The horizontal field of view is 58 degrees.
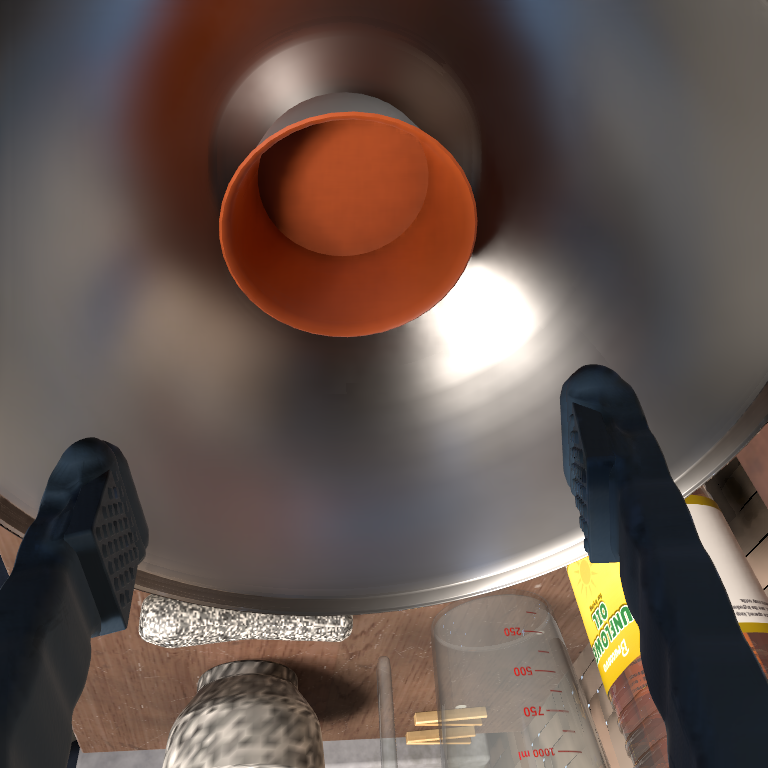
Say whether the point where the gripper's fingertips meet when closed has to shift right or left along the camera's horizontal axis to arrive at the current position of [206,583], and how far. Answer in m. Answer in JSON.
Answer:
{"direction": "left", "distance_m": 0.059}

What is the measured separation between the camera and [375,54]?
25.1cm

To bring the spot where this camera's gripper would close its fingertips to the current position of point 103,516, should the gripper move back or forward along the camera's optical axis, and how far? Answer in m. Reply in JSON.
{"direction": "back", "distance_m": 0.029}

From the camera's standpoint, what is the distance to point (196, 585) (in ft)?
0.867

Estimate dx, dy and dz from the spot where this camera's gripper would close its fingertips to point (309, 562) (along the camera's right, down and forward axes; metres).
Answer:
(-0.022, 0.055, 0.113)

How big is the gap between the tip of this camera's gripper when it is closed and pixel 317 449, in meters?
0.141

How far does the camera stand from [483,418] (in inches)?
12.24

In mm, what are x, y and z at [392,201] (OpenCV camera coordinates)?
(4, -75, 287)

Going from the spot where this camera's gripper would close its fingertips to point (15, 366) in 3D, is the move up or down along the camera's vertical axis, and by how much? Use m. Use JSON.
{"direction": "up", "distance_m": 0.025}

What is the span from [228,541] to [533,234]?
0.176 metres

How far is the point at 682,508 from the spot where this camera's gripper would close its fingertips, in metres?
0.082

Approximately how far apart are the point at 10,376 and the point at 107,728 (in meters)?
0.551

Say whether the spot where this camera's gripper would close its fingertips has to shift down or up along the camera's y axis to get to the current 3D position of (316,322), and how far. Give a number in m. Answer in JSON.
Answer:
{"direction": "up", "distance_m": 0.044}

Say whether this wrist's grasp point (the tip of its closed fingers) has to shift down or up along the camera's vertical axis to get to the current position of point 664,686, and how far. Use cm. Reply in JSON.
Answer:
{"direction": "down", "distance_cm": 2.4}

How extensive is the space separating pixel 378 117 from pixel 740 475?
0.397 meters

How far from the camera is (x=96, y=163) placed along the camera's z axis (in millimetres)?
237

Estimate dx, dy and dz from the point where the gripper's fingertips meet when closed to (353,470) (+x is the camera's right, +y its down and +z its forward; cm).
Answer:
(-0.5, 2.0, 13.8)

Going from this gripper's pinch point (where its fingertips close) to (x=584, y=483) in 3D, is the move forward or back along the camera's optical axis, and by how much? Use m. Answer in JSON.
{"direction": "back", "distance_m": 0.032}

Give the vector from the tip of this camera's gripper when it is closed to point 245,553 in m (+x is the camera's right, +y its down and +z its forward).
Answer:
(-0.047, 0.049, 0.106)

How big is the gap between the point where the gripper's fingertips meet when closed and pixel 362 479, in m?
0.139
